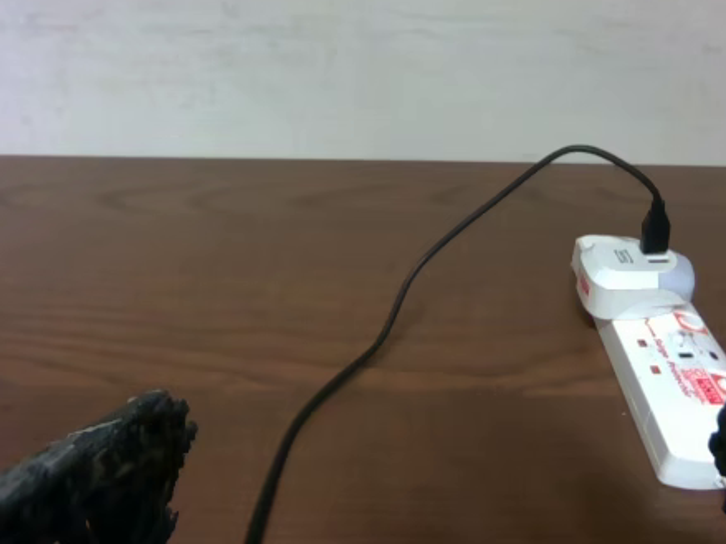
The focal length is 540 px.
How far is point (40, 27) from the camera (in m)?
0.545
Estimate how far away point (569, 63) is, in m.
0.567
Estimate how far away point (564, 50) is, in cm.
55.9
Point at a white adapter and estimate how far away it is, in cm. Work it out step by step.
Position in the image: (672, 367)
Edges: (616, 237), (722, 483)
Span in the image = sqrt((722 - 616)**2 + (483 - 237)**2) = 268 px
Physical span ~ 15.6 cm
Depth = focal length * physical span / span in the image = 540 * 15.6 / 268 = 31.4 cm
